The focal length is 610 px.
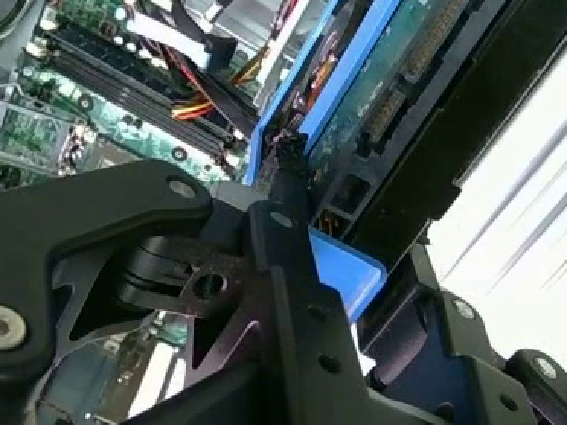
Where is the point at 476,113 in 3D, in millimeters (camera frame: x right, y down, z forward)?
(37, -19, 117)

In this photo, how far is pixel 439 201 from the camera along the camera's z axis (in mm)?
126

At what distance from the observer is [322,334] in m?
0.086

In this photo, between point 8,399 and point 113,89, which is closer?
point 8,399

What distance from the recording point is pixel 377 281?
125 mm

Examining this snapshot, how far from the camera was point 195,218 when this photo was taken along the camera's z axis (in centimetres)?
10.4

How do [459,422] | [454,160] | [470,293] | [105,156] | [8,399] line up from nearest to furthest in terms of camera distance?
1. [8,399]
2. [459,422]
3. [454,160]
4. [105,156]
5. [470,293]

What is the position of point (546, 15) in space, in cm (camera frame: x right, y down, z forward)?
(4.6, -3.4, 10.6)

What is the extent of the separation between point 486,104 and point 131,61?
33.8cm

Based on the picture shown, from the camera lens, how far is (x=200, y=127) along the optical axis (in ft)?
1.413

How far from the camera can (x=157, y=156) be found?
1.488 ft

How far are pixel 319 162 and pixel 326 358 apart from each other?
0.070 meters

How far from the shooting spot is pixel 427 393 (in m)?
0.107

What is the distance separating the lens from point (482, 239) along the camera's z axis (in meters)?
0.480

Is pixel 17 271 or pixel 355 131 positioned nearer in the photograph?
pixel 17 271

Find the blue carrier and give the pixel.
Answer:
[412,34]

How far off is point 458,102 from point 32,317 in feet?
0.278
